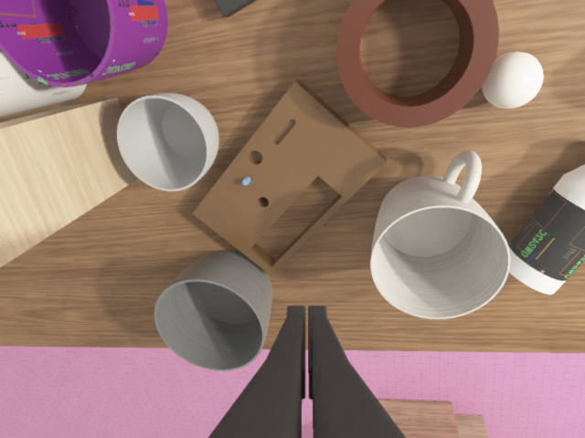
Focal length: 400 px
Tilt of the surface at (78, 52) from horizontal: 86°
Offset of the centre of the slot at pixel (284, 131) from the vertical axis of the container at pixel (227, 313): 0.195 m
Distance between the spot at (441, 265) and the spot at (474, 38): 0.195 m
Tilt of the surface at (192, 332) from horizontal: 83°
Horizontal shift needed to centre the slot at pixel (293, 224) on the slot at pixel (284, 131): 0.089 m
